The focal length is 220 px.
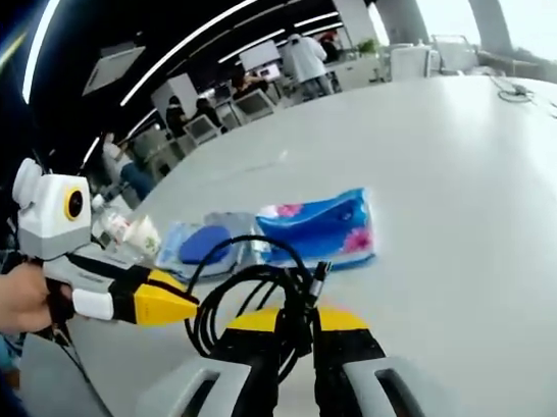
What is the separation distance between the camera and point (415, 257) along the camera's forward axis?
16.9 cm

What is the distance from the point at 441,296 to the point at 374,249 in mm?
80

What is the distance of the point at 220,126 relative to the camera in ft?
10.324

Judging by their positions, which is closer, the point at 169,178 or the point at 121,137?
the point at 169,178

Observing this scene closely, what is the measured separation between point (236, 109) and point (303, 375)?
3968mm

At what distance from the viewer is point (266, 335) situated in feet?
0.247

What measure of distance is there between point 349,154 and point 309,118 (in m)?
0.356

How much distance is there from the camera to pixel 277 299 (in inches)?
8.10

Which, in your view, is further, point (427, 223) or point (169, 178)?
point (169, 178)

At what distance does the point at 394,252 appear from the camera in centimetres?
18.6

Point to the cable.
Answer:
(250,275)

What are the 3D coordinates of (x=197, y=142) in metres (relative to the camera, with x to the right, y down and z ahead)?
(-1.285, -1.043, 3.120)

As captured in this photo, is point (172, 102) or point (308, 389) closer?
point (308, 389)

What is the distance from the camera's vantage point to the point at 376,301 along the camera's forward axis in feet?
0.518

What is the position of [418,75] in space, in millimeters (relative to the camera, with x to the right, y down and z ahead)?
(975, -961, 1075)

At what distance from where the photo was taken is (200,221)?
0.384m

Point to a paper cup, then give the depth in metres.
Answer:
(138, 235), 0.327 metres

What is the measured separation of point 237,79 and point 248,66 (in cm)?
90.7

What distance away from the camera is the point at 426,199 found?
0.213 meters

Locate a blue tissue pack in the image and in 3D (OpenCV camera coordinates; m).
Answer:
(321, 231), at (0.048, 0.026, 0.235)
